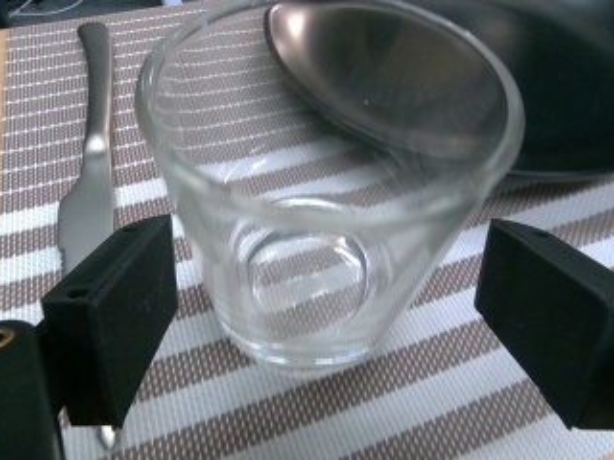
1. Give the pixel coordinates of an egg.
not in the image
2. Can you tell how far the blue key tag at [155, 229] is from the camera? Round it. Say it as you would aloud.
not in this picture
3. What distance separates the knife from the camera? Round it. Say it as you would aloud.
seventeen centimetres
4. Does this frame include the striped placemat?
yes
